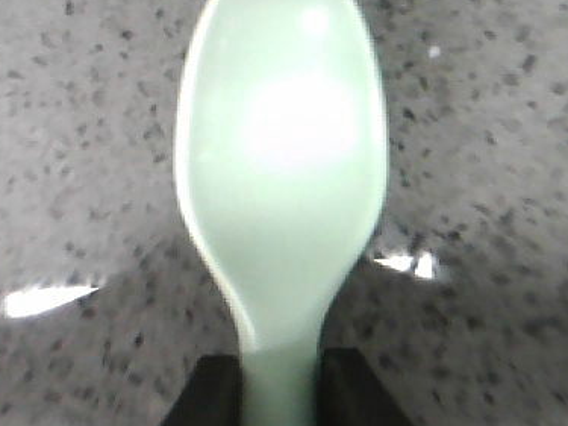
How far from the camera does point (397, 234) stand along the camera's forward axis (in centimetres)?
13.4

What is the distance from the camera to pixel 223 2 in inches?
4.81

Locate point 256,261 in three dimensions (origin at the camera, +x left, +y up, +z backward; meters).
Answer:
(0.004, -0.008, -0.122)

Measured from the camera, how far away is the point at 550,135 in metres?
0.133

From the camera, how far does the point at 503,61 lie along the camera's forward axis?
0.429ft

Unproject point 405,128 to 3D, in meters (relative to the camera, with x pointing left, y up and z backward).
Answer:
(-0.021, 0.015, -0.132)

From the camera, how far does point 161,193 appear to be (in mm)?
132

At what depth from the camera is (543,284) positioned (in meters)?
0.136

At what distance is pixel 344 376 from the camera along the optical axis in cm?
10.6

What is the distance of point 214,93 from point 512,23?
0.173 feet

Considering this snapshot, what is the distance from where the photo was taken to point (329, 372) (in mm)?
109

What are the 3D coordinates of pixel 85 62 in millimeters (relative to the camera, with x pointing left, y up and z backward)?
(34, 26, -129)

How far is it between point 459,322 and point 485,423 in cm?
2.0

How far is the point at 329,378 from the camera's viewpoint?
10.7 cm

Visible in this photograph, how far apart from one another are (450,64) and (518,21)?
1.4cm

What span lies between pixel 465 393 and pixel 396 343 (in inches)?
0.64

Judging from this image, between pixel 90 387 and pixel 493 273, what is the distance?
7.6cm
